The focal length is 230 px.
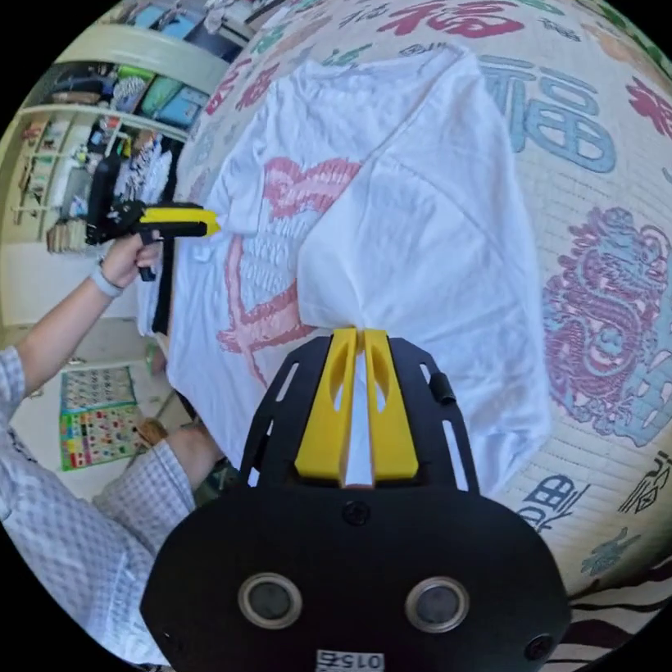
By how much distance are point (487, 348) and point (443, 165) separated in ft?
0.476

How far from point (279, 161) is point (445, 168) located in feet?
0.672

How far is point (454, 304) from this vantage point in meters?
0.147

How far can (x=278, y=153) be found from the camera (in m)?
0.239

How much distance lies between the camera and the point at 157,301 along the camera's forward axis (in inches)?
19.21

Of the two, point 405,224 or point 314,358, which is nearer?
point 314,358

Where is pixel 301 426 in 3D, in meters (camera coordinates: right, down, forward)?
(-0.011, 0.029, 0.071)

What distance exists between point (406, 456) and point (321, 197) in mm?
228

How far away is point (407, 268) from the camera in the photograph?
0.164m

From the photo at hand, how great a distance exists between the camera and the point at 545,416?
114 mm

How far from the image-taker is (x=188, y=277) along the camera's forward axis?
409 millimetres

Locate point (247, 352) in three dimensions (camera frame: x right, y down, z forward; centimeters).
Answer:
(-11.7, 2.2, 29.4)

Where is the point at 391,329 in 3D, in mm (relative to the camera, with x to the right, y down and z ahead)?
(43, -5, 176)

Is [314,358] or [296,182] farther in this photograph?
[296,182]

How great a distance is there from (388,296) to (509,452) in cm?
15.5

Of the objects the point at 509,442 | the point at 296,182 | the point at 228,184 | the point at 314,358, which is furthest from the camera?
the point at 228,184

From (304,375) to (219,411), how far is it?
0.368 meters

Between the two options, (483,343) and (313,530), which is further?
(483,343)

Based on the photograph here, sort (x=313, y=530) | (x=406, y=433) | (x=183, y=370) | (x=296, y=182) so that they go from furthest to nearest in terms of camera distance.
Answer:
(x=183, y=370), (x=296, y=182), (x=406, y=433), (x=313, y=530)

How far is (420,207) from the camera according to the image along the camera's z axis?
15.4 centimetres

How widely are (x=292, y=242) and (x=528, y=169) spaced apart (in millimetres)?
226

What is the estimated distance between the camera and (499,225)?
0.405ft

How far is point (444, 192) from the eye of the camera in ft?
0.466
